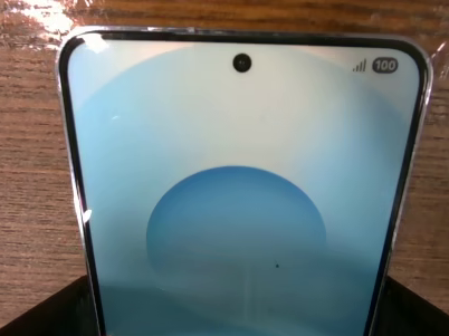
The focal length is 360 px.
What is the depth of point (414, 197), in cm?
8.6
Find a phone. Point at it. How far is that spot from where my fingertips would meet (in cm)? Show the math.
Where the fingertips would meet: at (233, 294), depth ≈ 9.5 cm
Phone: at (242, 131), depth ≈ 6.9 cm
Ahead = object depth - fingertip depth = 6.9 - 9.5 = -2.6 cm
Right of the fingertips ≈ 0.2 cm
Down from the fingertips ≈ -4.0 cm
Total distance = √(ahead² + right² + down²) = √((-2.6)² + 0.2² + (-4.0)²) = 4.8 cm
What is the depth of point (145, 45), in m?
0.064
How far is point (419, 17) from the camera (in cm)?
7.1
